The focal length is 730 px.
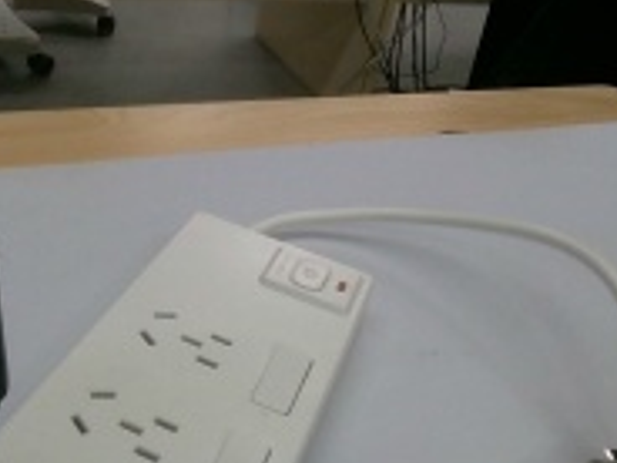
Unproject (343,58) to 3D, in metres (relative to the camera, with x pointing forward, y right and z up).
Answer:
(1.829, 0.085, 0.432)

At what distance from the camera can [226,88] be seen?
194.0 centimetres

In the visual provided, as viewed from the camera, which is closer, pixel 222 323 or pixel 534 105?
pixel 222 323

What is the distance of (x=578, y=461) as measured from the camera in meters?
0.290

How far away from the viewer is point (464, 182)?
0.455 m

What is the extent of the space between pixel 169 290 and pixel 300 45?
72.12 inches

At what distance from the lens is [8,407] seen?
24.8 cm

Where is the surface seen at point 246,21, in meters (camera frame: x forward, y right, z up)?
(2.361, -0.205, 0.685)

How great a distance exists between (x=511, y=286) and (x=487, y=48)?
125.1 cm

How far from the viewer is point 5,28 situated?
174.8cm

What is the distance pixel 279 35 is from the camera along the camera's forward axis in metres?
2.142

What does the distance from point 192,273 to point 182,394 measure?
63 millimetres

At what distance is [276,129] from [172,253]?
216 millimetres

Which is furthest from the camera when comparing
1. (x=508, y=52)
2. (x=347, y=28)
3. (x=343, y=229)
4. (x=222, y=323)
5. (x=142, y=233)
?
(x=347, y=28)

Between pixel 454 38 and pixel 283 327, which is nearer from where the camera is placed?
pixel 283 327

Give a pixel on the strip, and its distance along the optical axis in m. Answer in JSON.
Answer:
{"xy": [169, 437], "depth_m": 0.225}

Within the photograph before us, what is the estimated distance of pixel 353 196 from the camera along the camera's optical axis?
0.416 metres

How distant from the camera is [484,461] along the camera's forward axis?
11.00 inches
